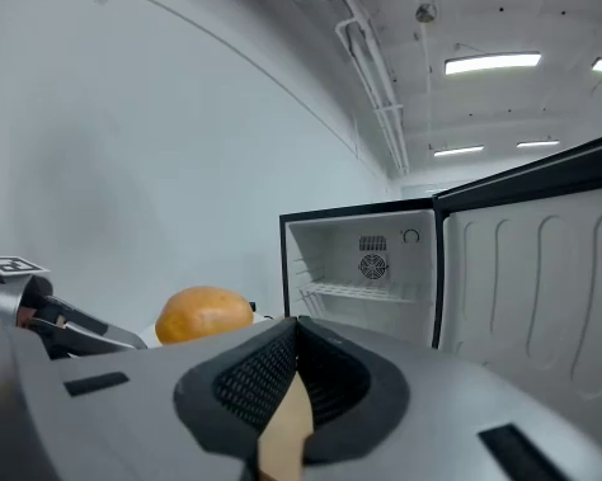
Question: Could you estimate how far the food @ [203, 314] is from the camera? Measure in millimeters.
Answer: 141 mm

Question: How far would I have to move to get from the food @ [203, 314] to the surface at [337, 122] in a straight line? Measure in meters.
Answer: 2.019 m

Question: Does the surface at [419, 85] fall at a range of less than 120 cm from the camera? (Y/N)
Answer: N

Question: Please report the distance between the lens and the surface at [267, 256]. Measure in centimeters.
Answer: 89.0 cm

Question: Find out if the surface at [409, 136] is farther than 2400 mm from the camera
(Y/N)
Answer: Y

